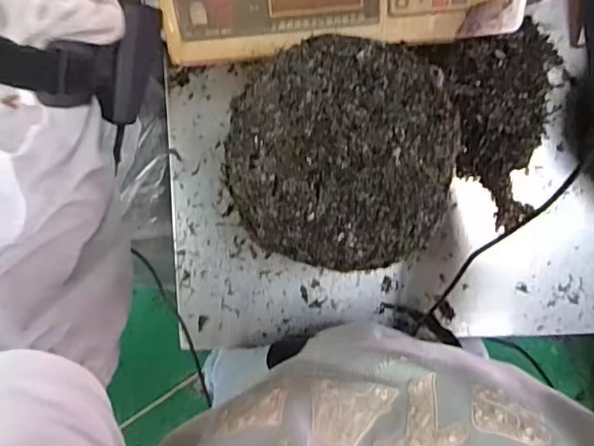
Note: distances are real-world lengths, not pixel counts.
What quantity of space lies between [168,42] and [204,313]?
0.346 metres

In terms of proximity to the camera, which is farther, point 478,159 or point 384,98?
point 478,159

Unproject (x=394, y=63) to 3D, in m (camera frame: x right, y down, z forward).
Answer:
(0.082, -0.135, 0.474)

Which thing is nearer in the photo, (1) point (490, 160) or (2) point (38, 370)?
(2) point (38, 370)

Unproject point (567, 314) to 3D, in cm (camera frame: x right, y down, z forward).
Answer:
(33.5, 11.4, 69.0)

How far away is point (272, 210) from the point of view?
48.4cm

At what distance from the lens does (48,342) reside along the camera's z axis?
26.1 centimetres

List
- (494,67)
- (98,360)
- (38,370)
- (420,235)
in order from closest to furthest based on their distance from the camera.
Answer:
1. (38,370)
2. (98,360)
3. (420,235)
4. (494,67)

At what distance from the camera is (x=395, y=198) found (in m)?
0.475

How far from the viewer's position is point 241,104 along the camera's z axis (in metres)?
0.488

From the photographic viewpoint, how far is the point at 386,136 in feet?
1.562

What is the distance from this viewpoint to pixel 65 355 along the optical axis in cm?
26.8

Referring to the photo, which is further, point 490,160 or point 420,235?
point 490,160

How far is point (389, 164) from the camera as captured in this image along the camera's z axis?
0.476 meters

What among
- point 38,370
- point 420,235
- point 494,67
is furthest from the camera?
point 494,67

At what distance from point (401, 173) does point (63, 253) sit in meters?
0.286

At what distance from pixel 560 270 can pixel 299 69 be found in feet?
1.415

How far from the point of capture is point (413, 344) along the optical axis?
1.378 ft

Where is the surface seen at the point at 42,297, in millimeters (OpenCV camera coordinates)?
(-130, 38, 282)

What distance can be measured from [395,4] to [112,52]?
0.929 ft

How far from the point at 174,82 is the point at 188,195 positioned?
0.479 ft

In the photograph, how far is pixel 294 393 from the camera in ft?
1.024

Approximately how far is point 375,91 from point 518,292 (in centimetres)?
37.3
